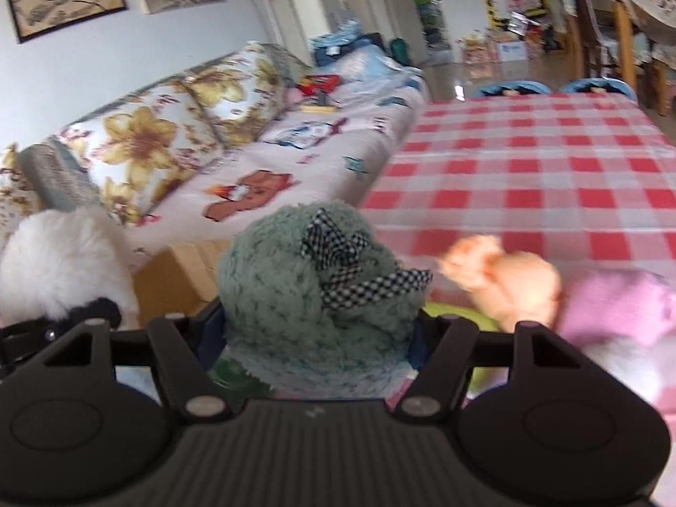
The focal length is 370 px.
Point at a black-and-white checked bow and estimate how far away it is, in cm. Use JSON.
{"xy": [341, 256], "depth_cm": 11.8}
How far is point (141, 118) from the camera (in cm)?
100.5
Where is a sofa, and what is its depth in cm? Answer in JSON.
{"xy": [267, 159], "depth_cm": 117.1}
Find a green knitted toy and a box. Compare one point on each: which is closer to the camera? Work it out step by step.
Green knitted toy: pixel (311, 305), depth ≈ 10.5 cm
Box: pixel (183, 267), depth ≈ 43.9 cm
Compare the depths: 10.5 < 43.9
Closer to the camera: green knitted toy
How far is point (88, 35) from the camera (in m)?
1.07
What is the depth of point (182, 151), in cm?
109.7
